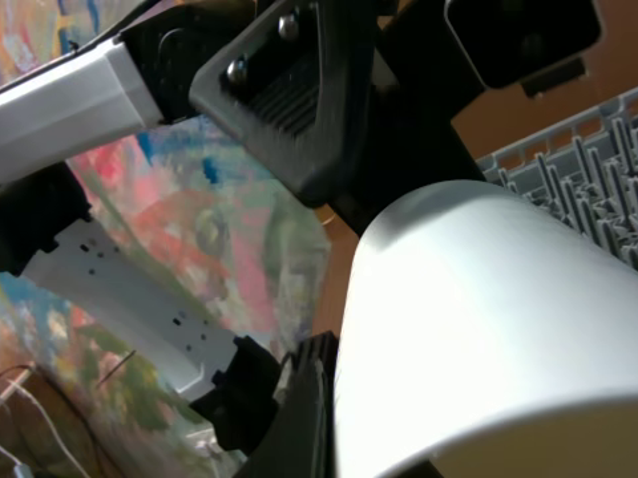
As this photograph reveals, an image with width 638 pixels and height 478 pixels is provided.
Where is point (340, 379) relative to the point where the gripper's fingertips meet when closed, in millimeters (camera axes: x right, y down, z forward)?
(2, -8, -14)

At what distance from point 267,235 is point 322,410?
975mm

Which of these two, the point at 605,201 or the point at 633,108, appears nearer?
the point at 605,201

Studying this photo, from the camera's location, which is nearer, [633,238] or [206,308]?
[633,238]

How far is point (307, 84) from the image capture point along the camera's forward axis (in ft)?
0.420

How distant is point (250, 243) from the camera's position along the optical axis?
1.053 m

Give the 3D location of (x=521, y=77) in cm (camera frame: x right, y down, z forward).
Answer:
(7.6, -6.1, 15.9)

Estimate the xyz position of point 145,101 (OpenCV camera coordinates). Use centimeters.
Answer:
(-10.4, -8.2, 25.9)

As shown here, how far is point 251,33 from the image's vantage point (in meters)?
0.142

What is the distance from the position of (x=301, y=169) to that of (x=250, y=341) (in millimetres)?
380

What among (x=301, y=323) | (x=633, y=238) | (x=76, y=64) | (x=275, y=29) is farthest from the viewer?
(x=301, y=323)

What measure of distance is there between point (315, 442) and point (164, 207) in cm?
104.7

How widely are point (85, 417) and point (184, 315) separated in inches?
52.65

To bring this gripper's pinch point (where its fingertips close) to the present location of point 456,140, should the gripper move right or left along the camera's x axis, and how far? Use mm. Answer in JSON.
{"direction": "right", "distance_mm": 53}

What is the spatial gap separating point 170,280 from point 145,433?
65.3 centimetres

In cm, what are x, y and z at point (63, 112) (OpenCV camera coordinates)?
(-16.5, -8.2, 28.0)

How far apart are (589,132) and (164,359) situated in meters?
0.655

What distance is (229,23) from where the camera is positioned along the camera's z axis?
0.231 m

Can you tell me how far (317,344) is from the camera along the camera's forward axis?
2.129 feet

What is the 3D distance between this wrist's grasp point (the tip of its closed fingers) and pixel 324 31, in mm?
95

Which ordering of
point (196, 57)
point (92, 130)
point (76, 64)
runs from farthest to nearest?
1. point (92, 130)
2. point (76, 64)
3. point (196, 57)

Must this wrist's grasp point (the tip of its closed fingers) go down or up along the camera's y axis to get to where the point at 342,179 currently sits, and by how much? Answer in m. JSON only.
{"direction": "up", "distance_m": 0.048}

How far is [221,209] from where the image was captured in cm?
101.7

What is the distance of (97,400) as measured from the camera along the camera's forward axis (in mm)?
1410

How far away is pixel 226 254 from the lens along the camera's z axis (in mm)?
1077

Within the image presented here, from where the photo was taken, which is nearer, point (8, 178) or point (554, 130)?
point (8, 178)

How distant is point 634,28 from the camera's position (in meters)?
0.678
